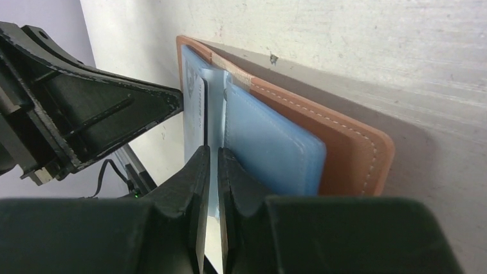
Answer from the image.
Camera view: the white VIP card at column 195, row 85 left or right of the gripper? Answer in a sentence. To center on the white VIP card at column 195, row 85, the arm must translate left.
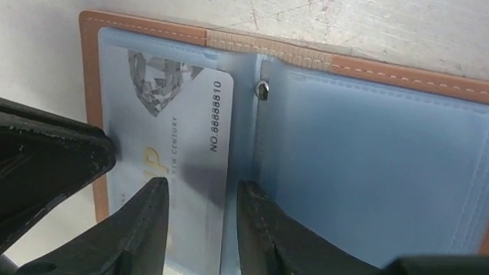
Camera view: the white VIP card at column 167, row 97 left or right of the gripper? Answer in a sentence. To center on the white VIP card at column 167, row 97, the arm must translate left.
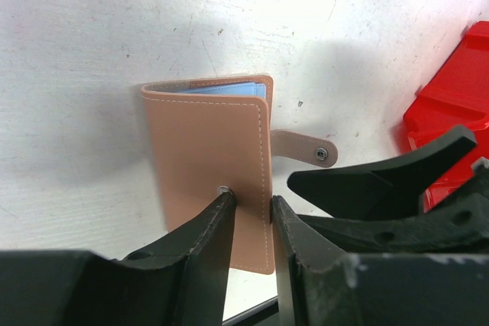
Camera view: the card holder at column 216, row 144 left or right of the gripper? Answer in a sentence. To center on the card holder at column 216, row 144, the arm must translate left.
